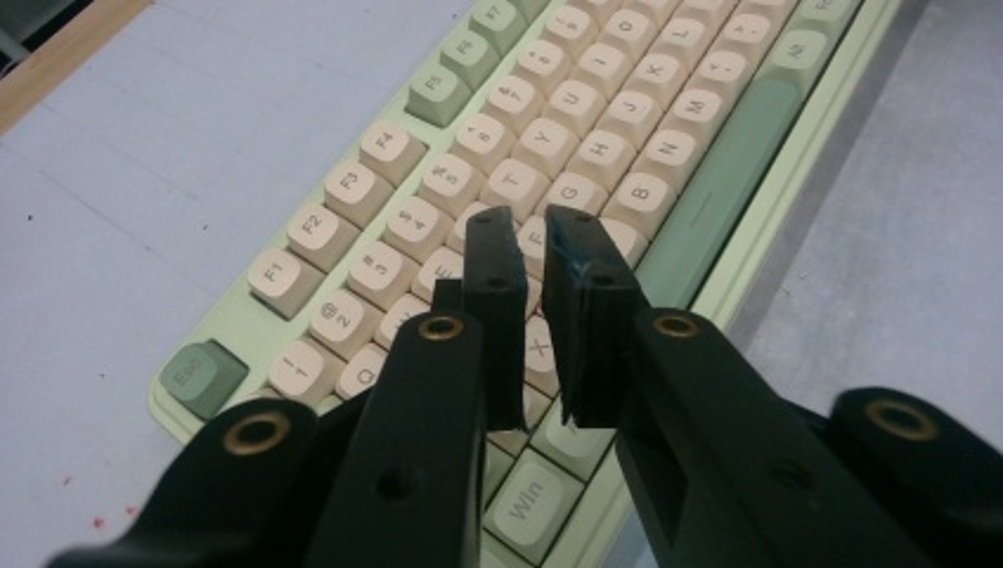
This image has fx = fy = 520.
Would a robot be mistaken if it reported that the long green spacebar appears left of the Ctrl key near <204, 372> in the camera image?
Yes.
Which of the long green spacebar or the Ctrl key near <204, 372> has the larger y coordinate if y increases downward in the image?
The Ctrl key.
Would pulling the Ctrl key near <204, 372> toward the long green spacebar mean dragging it to the left in the image?
No.
If the photo were read like a map with north at the top, which of the Ctrl key near <204, 372> or the long green spacebar would be further north?
The long green spacebar.
